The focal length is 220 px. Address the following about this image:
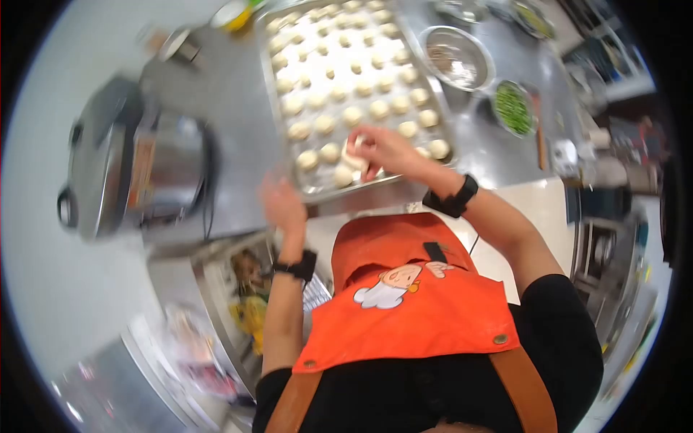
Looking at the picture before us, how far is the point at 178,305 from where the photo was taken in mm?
528

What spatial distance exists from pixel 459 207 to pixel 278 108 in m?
0.429

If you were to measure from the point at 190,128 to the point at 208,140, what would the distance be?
0.076 meters

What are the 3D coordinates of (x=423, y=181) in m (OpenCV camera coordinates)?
(0.122, -0.045, 0.302)

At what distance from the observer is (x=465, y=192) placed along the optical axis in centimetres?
27.8

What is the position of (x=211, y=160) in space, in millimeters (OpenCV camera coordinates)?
(-352, -144, 534)

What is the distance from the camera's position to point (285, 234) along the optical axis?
42.1cm

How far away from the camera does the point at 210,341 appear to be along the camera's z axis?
540mm

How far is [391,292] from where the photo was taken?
0.948 ft

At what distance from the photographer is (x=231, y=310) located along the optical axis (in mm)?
932

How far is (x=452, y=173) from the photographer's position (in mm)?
285

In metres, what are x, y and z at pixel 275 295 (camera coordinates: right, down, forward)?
(-0.112, 0.148, 0.364)

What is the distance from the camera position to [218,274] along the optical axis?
37.96 inches

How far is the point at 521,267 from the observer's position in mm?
215
